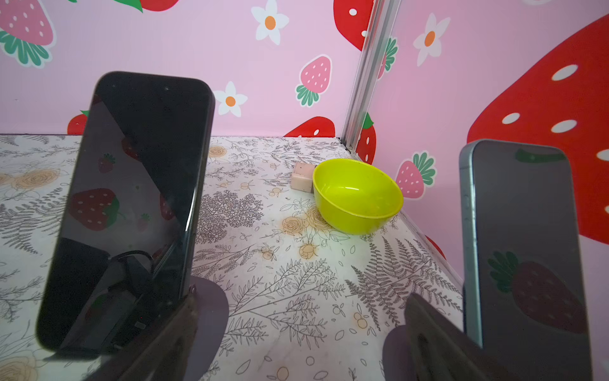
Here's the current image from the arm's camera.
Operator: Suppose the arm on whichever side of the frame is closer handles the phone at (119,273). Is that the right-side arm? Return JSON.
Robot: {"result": "no"}
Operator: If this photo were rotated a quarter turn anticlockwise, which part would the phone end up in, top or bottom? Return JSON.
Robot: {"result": "bottom"}
